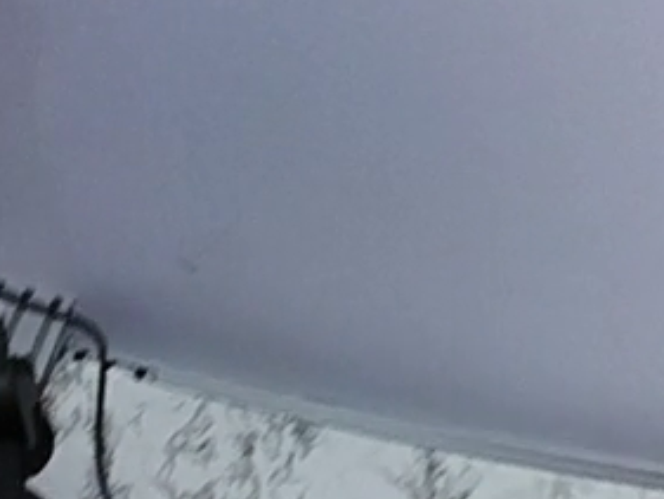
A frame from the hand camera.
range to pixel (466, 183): 0.654 m
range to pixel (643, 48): 0.575 m
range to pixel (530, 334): 0.746 m
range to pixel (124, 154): 0.655 m
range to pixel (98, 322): 0.761 m
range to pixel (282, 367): 0.781 m
